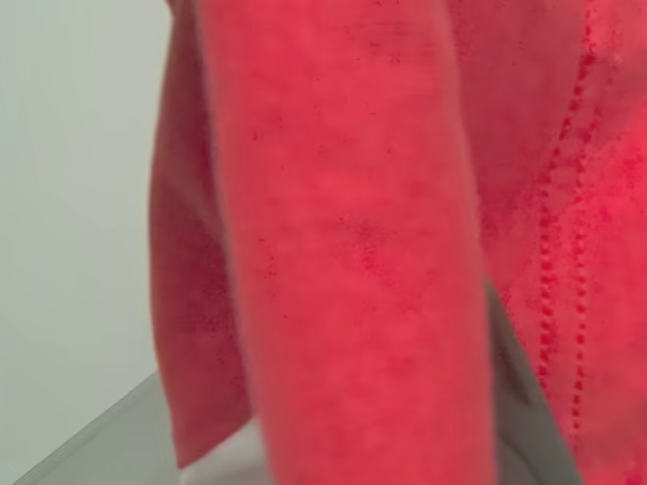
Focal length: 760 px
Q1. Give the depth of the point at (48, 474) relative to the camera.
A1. 744 mm

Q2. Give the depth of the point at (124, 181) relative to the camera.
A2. 695 mm

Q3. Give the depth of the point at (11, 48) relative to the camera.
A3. 598 mm

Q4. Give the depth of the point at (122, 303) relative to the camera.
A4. 743 mm

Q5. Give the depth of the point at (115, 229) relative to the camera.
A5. 707 mm

